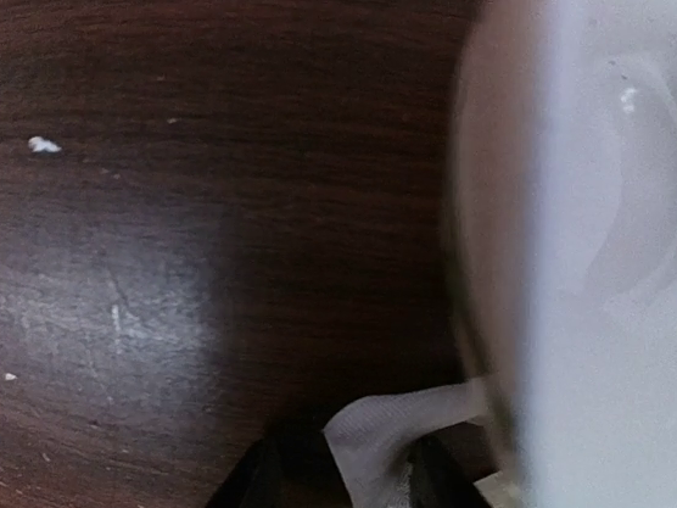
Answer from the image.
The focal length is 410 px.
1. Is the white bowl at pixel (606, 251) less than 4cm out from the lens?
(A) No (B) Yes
(A) No
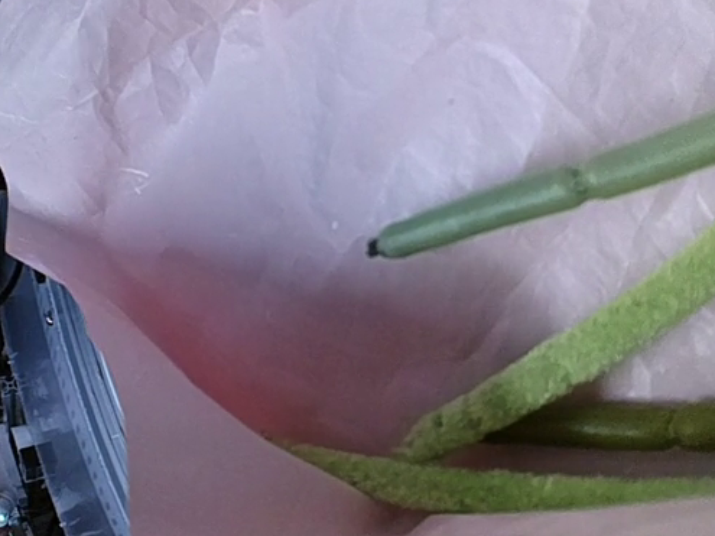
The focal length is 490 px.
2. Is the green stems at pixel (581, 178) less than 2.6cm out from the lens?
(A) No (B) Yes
(A) No
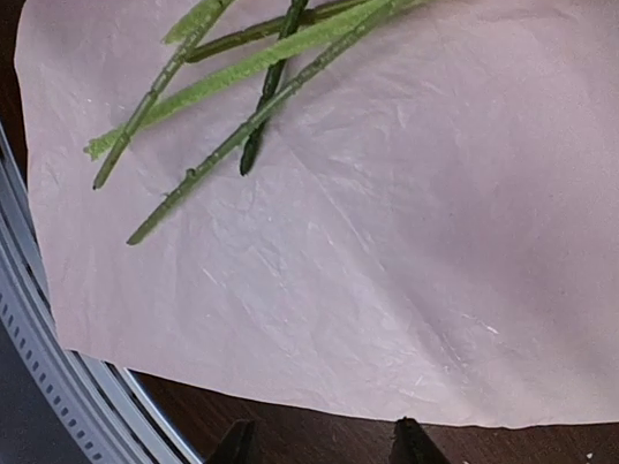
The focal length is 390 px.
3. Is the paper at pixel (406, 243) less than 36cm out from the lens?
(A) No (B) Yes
(B) Yes
